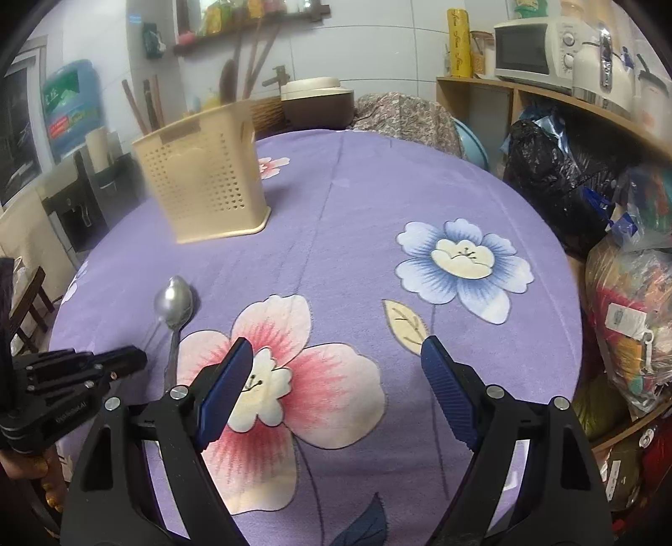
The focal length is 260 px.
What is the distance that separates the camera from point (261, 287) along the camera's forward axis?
0.741ft

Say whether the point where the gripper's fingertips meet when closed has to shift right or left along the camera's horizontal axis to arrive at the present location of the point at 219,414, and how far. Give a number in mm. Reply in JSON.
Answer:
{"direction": "left", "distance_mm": 41}

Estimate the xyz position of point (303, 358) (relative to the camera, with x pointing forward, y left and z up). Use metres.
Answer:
(0.170, 0.023, -0.060)

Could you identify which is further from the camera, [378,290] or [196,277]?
[196,277]

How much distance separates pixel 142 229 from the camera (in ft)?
1.180

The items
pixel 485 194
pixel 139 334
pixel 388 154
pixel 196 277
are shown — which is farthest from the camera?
pixel 388 154

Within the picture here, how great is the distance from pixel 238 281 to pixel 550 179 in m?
0.660

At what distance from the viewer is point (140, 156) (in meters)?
0.213

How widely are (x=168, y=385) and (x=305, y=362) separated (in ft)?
0.369

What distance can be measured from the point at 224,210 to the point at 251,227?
0.131 feet

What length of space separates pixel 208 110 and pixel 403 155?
0.368 meters

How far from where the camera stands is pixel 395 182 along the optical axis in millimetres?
358

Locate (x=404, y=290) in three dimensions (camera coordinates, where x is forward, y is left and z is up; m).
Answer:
(0.207, -0.056, -0.016)

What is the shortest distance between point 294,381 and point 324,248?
140mm

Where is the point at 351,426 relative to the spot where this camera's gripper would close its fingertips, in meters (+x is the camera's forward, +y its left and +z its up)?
(0.003, -0.008, -0.054)

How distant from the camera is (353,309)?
19.9cm

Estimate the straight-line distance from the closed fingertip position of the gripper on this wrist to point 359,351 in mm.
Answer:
47

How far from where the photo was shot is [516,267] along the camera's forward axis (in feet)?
0.687

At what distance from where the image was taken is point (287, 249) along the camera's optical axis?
26.5 cm

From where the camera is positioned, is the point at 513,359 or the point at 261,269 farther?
the point at 261,269

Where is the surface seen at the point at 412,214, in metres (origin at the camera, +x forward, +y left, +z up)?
(0.290, -0.089, 0.067)

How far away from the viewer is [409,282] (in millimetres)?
213

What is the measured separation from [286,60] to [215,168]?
110.0 cm

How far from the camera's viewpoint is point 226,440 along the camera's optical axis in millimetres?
126

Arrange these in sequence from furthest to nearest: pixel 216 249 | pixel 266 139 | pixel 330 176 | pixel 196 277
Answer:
pixel 266 139 > pixel 330 176 > pixel 216 249 > pixel 196 277

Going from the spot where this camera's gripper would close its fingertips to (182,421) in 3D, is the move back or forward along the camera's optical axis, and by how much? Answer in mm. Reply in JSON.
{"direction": "back", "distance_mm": 73}

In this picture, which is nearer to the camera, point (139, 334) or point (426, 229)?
point (139, 334)
